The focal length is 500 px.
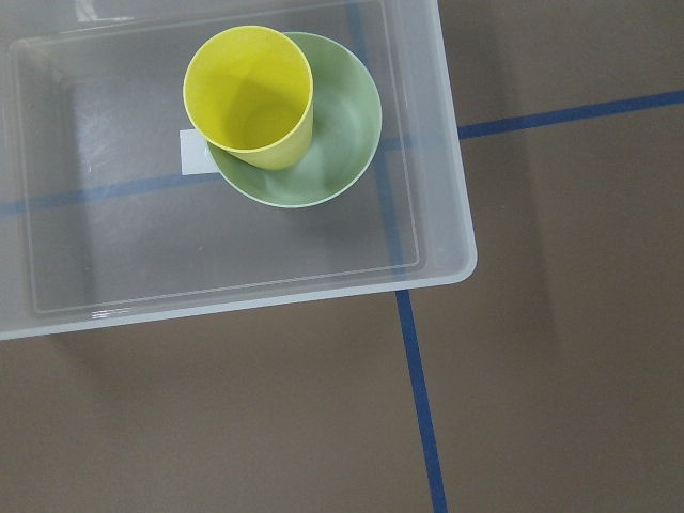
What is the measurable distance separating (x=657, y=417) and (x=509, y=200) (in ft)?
0.619

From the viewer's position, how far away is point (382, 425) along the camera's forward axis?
358 millimetres

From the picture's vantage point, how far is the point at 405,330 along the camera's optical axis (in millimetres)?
362

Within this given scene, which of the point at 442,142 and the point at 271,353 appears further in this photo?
the point at 271,353

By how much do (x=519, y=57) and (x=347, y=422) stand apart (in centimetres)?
30.2

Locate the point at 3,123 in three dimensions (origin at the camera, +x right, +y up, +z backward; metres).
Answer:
(-0.255, 0.102, -0.372)

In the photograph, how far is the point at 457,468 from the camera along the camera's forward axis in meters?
0.355

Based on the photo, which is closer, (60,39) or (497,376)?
(497,376)

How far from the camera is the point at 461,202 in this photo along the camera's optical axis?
0.271m

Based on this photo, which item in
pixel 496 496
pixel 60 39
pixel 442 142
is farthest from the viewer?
pixel 60 39

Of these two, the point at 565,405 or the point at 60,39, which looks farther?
the point at 60,39

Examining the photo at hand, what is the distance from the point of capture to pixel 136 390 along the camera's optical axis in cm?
36.1

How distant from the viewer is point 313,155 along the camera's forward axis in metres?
0.372

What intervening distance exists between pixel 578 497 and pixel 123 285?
36.3 cm

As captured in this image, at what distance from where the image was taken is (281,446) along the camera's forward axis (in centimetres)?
35.7

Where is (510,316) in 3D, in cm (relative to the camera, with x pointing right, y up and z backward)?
(12.2, -4.2, -36.2)

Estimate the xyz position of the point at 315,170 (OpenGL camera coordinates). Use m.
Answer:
(-0.020, 0.066, -0.371)

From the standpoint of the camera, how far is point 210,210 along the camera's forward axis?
1.218 ft

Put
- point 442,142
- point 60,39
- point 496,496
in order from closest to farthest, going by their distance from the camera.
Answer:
point 442,142 → point 496,496 → point 60,39

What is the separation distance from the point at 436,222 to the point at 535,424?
0.163 m

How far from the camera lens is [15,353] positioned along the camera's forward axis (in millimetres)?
364

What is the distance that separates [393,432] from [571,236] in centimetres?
19.3

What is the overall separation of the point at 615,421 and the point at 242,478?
27.1 cm
